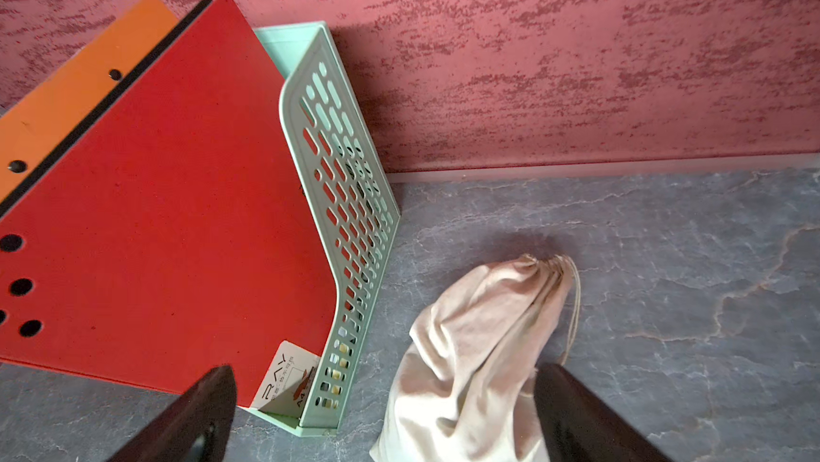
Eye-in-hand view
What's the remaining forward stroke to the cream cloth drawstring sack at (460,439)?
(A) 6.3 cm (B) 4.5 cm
A
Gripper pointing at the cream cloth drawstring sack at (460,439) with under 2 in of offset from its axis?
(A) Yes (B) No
B
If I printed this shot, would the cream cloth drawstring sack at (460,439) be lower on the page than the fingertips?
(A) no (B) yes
B
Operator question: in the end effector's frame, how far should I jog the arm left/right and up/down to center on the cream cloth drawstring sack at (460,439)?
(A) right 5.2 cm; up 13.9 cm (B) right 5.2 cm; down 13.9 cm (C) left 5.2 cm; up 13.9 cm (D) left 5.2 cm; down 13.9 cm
B
